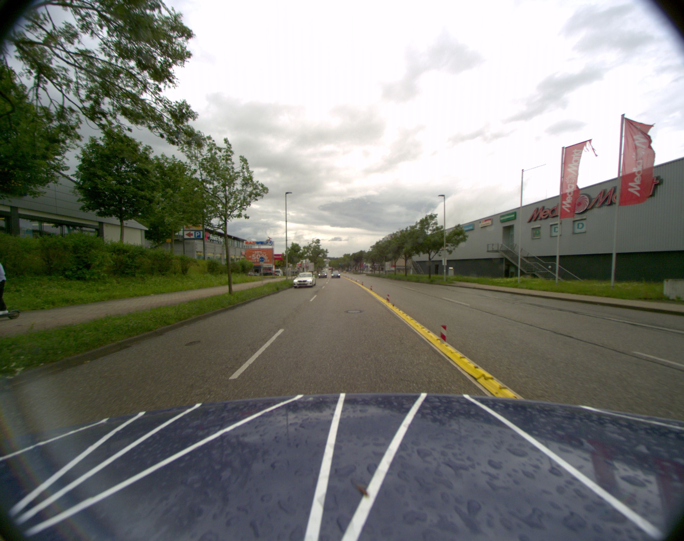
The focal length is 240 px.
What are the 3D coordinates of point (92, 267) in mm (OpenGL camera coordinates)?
(-15050, 362, -14392)

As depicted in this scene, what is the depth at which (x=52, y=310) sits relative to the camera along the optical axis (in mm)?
9473

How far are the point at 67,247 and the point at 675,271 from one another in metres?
41.1

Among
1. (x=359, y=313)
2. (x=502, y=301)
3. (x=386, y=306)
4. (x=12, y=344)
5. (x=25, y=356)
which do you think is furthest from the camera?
(x=502, y=301)

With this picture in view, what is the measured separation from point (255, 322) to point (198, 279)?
1923 centimetres

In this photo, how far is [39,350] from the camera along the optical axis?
444cm

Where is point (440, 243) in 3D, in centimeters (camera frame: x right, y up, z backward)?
(1208, 368, -2989)

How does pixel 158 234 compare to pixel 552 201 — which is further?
pixel 158 234

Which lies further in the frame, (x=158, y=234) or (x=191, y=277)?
(x=158, y=234)

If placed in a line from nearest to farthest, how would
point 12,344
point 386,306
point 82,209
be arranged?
point 12,344, point 386,306, point 82,209

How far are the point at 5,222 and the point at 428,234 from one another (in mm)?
42596

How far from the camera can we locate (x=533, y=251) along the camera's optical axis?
103ft

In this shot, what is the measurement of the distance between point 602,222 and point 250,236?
49.0m

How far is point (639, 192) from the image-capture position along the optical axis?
12822 mm

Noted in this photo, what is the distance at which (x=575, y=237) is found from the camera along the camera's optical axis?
26147 millimetres

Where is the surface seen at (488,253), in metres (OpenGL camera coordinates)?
(24.52, 3.25, -40.72)

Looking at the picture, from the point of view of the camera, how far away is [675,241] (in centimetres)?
1860

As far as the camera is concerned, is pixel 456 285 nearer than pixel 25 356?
No

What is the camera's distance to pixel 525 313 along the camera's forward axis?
30.7ft

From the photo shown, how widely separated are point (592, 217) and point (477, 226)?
63.2 ft

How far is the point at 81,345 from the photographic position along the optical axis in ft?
16.8

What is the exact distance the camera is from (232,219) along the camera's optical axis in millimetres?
13081

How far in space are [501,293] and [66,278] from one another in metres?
26.9
